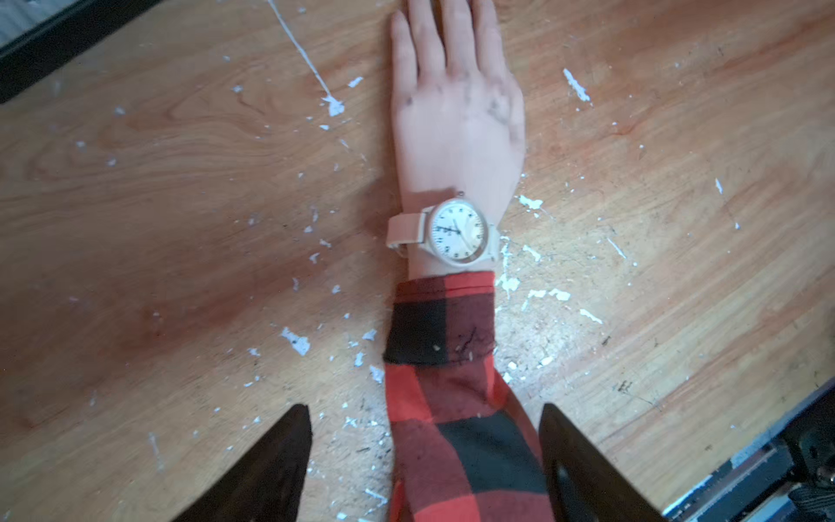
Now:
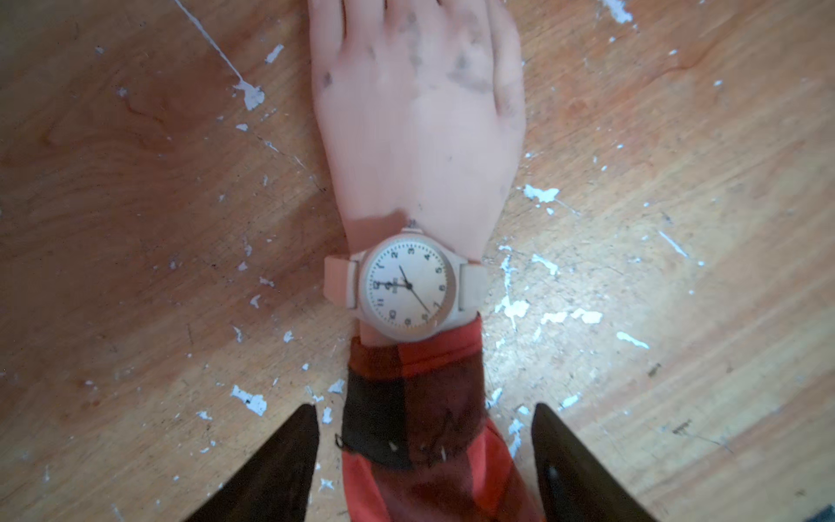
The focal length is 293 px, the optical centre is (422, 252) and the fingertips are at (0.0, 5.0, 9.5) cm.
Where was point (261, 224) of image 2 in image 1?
[327, 199]
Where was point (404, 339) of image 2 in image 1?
[452, 267]
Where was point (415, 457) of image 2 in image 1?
[451, 356]
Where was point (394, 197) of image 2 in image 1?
[448, 179]
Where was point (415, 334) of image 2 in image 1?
[460, 263]
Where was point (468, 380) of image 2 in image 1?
[488, 308]
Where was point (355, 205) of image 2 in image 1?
[418, 182]
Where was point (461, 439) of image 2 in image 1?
[482, 348]
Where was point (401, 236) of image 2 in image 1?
[456, 199]
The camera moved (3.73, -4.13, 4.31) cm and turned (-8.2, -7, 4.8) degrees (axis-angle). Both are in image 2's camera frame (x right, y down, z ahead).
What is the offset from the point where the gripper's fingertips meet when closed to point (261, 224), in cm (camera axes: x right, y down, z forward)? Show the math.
In image 1: (327, 199)
Lens distortion: small
With the camera's turn undone = (327, 199) rotated by (8.2, 7, -4.8) degrees = (357, 164)
Disparity in x = 357 - 261 = 96 px
Pixels from centre = 357 - 422 = -65 px
Depth = (focal length · move right - pixels from centre · move ahead) / disparity = (293 · 3.73 - (-65) · 4.31) / 96 = (1092.89 - (-280.15)) / 96 = 1373.04 / 96 = 14.3 cm
Right of the camera = (x - centre x) · depth / focal length = (261 - 422) · 14.3 / 293 = -7.9 cm
Down from the camera = (y - centre y) · depth / focal length = (224 - 252) · 14.3 / 293 = -1.4 cm
From the fingertips = (right, down, depth) - fingertips = (-7.9, -1.4, 14.3) - (0.0, 5.0, 9.5) = (-7.9, -6.4, 4.8) cm
If I closed now, would that point be between the fingertips? no
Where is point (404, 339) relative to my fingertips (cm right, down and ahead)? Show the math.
In image 1: (452, 267)
Lens distortion: small
With the camera's turn undone = (452, 267) rotated by (8.2, 7, -4.8) degrees = (488, 221)
Disparity in y = 221 - 339 = -118 px
Pixels from centre = 221 - 252 = -31 px
Depth = (focal length · move down - pixels from centre · move ahead) / disparity = (293 · (-4.13) - (-31) · 4.31) / (-118) = (-1210.09 - (-133.61)) / (-118) = -1076.48 / (-118) = 9.1 cm
Right of the camera ≈ -0.6 cm
Down from the camera ≈ 2.5 cm
From the fingertips = (right, down, depth) - fingertips = (-0.6, 2.5, 9.1) - (0.0, 5.0, 9.5) = (-0.6, -2.5, -0.4) cm
If I closed now, would that point be between the fingertips? no
